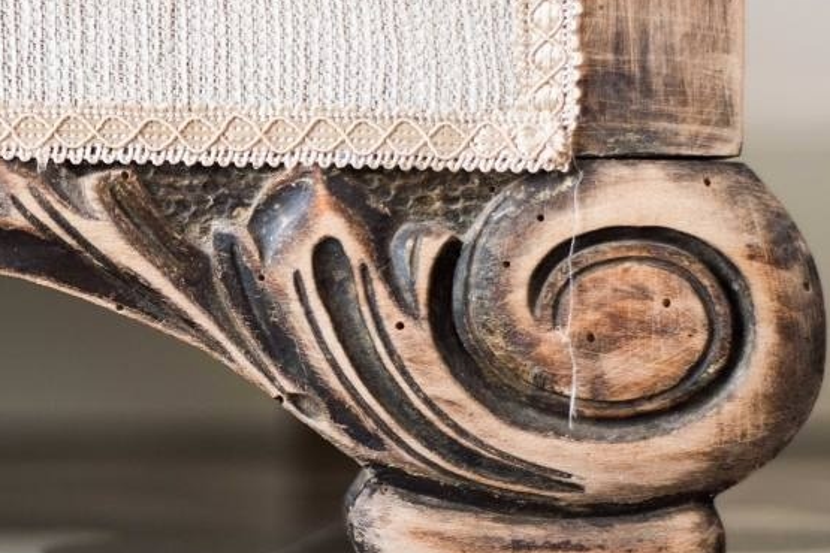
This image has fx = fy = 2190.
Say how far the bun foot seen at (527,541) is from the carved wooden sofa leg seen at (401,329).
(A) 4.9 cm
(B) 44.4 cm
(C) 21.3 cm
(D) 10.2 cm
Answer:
A
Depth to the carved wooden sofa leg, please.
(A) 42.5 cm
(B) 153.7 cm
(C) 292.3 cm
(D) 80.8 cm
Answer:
A
